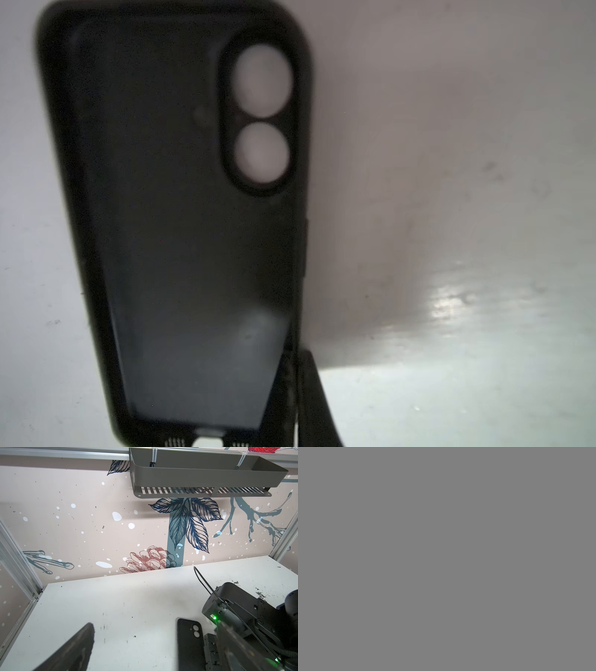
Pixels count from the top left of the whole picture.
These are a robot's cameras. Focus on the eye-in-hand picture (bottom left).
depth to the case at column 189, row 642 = 35.2 centimetres.
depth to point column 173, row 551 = 57.8 centimetres.
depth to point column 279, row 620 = 16.5 centimetres.
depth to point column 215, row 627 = 38.5 centimetres.
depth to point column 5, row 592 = 42.5 centimetres.
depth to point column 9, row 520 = 39.6 centimetres.
